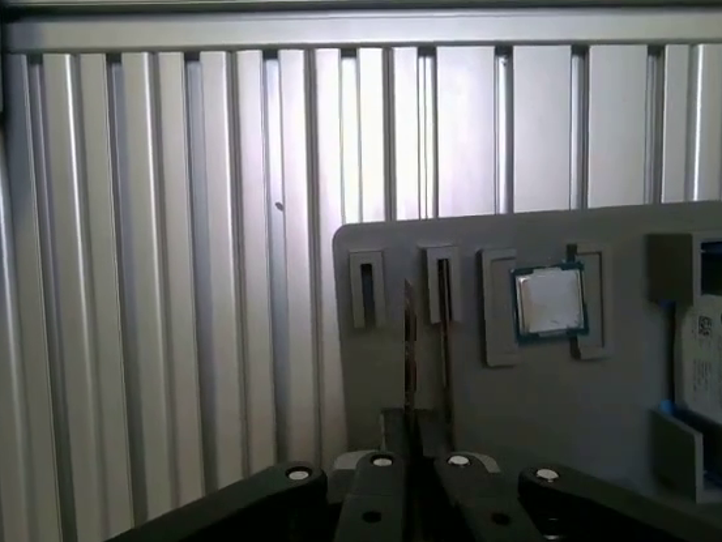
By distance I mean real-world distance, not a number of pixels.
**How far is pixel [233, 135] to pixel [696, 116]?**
24.0 centimeters.

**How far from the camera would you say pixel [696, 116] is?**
26.4 centimeters.

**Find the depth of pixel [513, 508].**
9.3 centimeters.

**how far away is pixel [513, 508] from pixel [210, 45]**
25.4 centimeters.

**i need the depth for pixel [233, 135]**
26.6 centimeters.

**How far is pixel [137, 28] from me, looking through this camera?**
26.3 centimeters.

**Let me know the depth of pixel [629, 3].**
26.1 centimeters.

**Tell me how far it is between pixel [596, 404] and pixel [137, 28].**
30.5 centimeters.

